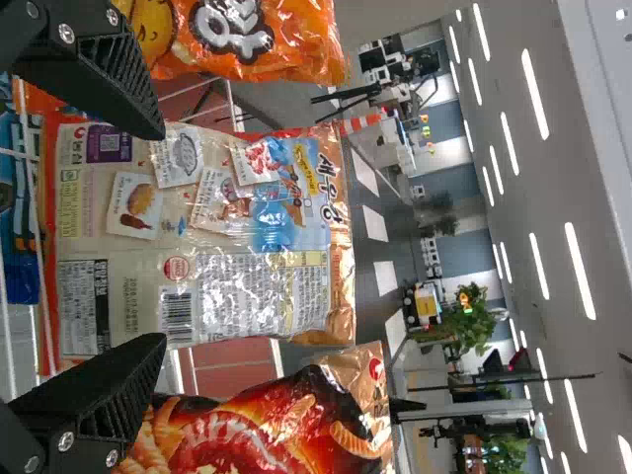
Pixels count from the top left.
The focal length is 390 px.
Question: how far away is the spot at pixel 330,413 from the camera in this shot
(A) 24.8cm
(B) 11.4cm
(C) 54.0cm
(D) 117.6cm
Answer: A

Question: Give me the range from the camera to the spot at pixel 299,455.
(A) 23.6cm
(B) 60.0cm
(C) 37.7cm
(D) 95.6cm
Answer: A

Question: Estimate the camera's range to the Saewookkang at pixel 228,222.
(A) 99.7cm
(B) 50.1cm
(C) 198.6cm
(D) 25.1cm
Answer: D

